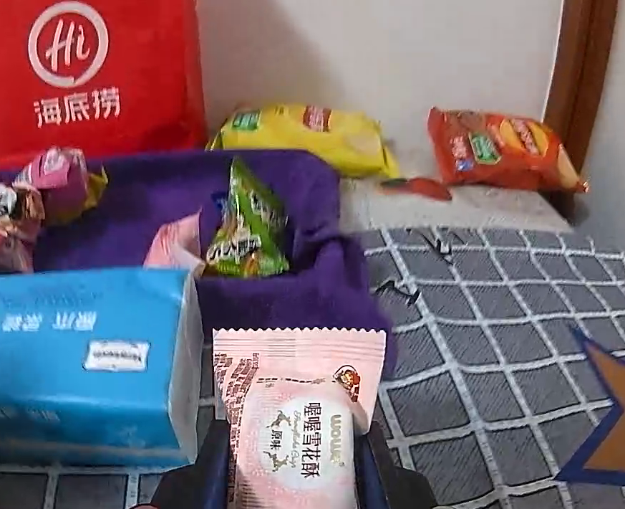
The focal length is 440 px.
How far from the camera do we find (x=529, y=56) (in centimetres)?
49.9

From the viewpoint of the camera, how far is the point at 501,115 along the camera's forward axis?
0.498 metres

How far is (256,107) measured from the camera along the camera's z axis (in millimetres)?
463

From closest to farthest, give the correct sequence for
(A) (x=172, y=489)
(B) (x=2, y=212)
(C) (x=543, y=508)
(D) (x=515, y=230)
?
(A) (x=172, y=489), (C) (x=543, y=508), (B) (x=2, y=212), (D) (x=515, y=230)

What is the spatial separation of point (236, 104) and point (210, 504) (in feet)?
1.559

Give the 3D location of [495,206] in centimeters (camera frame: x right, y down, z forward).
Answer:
(18.5, -5.3, 42.2)

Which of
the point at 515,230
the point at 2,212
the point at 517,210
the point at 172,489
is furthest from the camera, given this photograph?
the point at 517,210

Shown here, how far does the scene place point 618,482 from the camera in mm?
169

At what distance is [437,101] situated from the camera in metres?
0.525

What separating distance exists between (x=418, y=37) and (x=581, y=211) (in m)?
0.317

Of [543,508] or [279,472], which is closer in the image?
[279,472]

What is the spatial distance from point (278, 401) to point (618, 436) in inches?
8.44

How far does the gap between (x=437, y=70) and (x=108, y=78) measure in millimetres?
375

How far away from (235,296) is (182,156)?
0.686 feet

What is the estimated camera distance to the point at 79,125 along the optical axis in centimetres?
37.0

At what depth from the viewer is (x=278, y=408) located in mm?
104

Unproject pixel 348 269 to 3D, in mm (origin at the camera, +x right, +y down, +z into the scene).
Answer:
(21, 8, 260)

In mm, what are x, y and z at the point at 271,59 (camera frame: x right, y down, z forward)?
(-44, -227, 475)

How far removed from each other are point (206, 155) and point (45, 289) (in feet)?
0.763

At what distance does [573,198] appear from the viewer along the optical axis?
54.6 cm

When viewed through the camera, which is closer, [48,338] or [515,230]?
[48,338]

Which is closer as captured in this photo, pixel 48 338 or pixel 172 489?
pixel 172 489

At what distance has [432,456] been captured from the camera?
18.8 centimetres
